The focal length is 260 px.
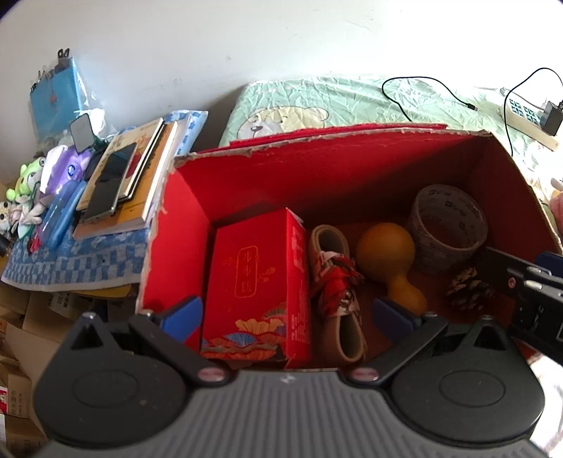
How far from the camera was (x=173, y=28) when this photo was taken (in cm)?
38.7

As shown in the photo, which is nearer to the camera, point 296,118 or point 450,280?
point 450,280

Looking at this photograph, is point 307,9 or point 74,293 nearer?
point 74,293

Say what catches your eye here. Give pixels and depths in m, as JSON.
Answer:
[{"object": "tape roll", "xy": [447, 229], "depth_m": 0.266}, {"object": "open red cardboard box", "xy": [327, 169], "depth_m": 0.217}, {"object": "phone", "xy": [116, 183], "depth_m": 0.348}, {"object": "orange gourd", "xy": [387, 257], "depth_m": 0.213}, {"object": "red carton", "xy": [253, 282], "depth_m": 0.207}, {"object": "pine cone", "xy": [468, 292], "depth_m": 0.191}]

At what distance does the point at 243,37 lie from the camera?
42.6cm

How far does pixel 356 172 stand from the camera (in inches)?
8.72

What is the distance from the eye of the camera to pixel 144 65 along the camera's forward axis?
0.450 metres

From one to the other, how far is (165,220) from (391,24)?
55.0cm

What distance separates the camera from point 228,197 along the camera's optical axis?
9.28 inches

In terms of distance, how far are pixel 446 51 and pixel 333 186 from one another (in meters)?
0.505

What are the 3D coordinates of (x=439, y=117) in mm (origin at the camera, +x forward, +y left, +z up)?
(391, -274, 213)

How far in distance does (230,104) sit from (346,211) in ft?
1.526

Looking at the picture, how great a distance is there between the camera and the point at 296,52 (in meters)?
0.457

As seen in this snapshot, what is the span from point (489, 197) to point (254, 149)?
223 mm

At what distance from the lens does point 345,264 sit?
22.3cm

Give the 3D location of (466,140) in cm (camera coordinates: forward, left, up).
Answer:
(18.6, -15.8, 8.4)

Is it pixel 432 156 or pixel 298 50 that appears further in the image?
pixel 298 50

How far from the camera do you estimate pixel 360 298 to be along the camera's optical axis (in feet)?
0.762
